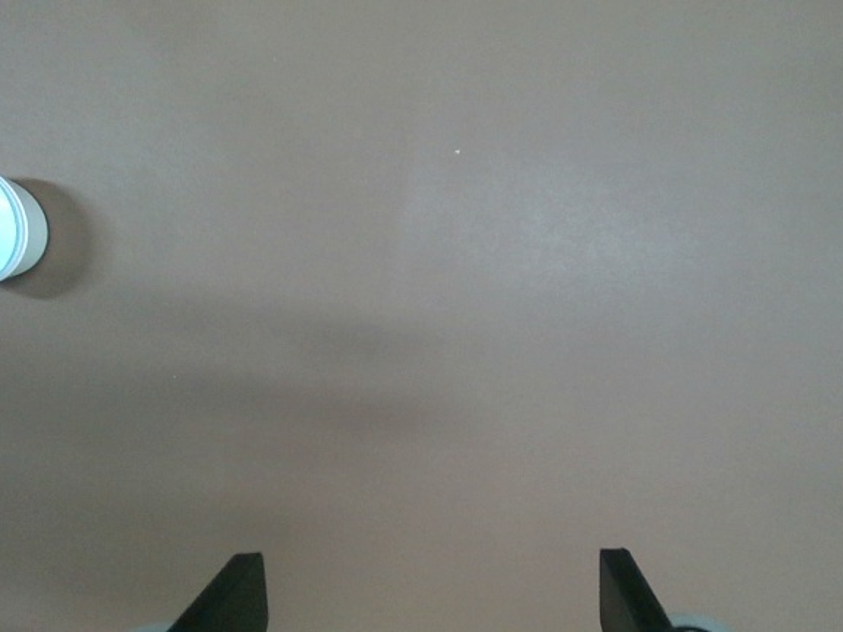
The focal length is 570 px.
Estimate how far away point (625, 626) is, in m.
0.123
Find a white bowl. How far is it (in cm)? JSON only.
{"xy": [22, 223], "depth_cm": 52.4}
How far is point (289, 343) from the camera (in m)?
0.597
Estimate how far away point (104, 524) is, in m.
0.620
